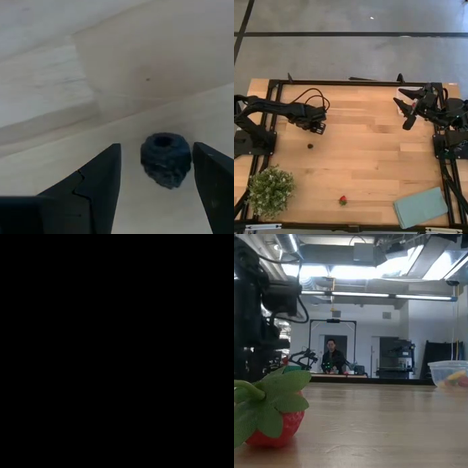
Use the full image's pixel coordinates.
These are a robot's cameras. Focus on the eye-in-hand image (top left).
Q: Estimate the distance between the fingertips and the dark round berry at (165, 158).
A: approx 1.1 centimeters
